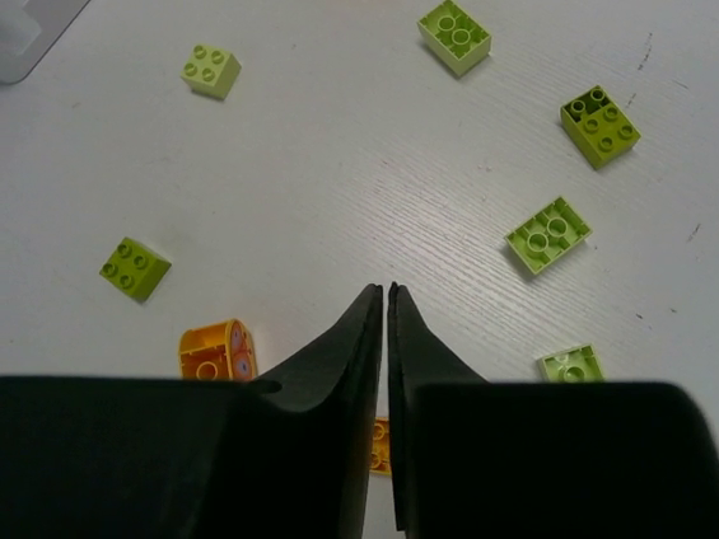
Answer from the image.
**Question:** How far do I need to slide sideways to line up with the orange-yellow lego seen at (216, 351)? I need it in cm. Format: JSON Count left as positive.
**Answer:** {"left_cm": 11.0}

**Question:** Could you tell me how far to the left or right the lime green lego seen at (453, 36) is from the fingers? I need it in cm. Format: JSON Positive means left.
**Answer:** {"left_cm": -3.8}

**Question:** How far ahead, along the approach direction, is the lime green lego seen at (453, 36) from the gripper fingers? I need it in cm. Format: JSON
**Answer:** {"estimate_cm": 26.5}

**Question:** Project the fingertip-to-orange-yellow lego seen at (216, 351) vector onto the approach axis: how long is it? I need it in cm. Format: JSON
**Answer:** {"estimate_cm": 5.7}

